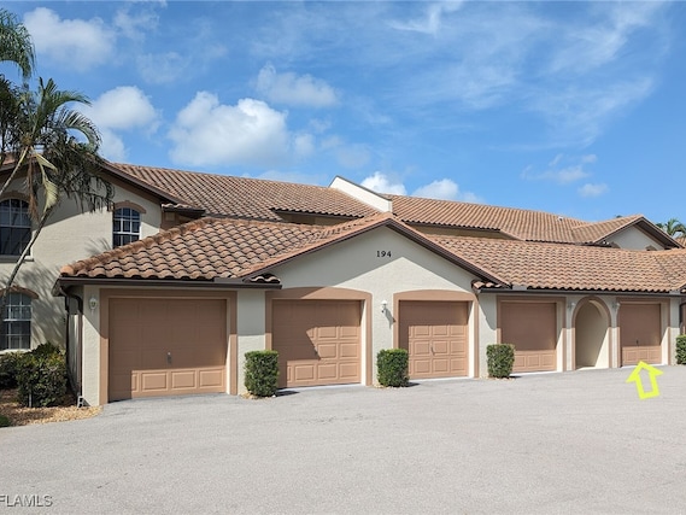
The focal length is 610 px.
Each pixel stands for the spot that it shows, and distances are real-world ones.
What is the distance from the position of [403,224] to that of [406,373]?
4.04 m

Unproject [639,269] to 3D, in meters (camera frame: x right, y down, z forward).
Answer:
(11.59, 0.47, 23.58)

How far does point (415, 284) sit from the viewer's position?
56.1 feet

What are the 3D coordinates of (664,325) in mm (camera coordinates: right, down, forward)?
(12039, 2525, 22558)

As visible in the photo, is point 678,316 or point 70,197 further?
point 678,316

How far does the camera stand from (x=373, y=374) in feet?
52.9

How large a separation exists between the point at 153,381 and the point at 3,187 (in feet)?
23.4

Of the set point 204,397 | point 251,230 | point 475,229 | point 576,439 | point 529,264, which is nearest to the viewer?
point 576,439

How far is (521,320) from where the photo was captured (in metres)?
19.4

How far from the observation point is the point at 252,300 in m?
14.8

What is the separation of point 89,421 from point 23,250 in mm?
8678

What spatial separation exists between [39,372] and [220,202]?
35.7 ft

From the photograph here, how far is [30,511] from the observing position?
6521 mm

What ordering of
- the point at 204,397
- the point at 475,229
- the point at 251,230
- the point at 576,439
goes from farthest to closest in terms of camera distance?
the point at 475,229
the point at 251,230
the point at 204,397
the point at 576,439

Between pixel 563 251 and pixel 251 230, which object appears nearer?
pixel 251 230

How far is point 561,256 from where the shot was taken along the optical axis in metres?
22.6

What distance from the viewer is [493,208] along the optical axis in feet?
114

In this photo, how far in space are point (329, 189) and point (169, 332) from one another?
1777 cm

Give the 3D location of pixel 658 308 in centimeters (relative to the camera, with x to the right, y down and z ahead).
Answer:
(1190, 191, 2273)

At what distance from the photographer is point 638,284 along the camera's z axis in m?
21.8

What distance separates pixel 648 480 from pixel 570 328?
12.9 metres

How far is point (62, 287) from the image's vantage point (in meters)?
13.7

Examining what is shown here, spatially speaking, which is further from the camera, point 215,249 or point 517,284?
point 517,284
